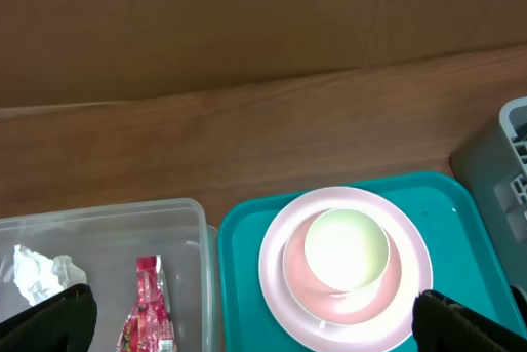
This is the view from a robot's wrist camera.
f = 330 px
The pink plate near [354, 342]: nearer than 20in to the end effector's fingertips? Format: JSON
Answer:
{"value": true}
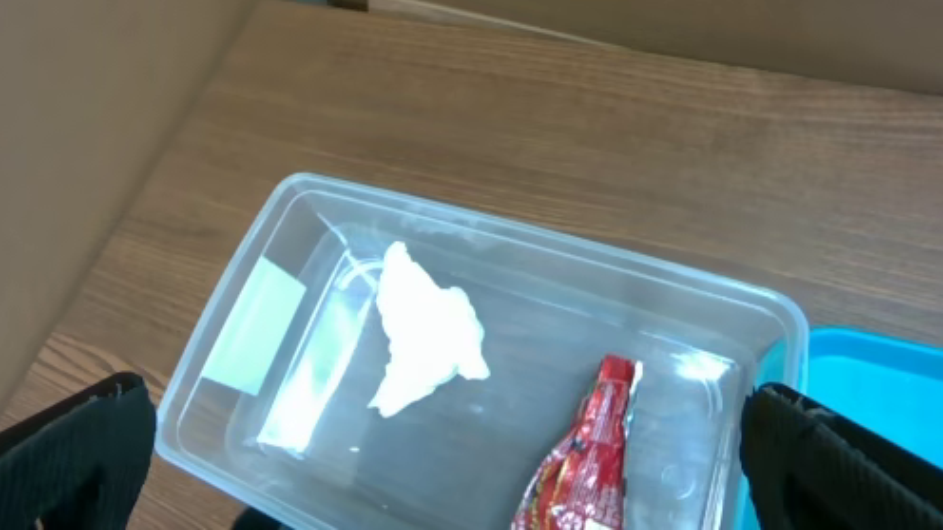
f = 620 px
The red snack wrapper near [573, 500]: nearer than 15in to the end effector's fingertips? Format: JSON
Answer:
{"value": true}
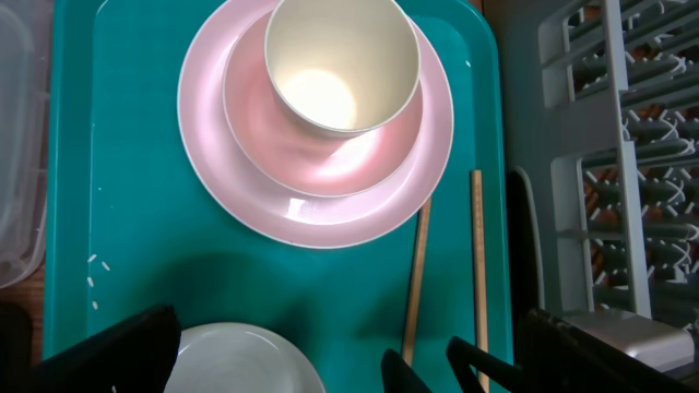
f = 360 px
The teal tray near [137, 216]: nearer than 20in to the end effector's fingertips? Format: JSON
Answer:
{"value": true}
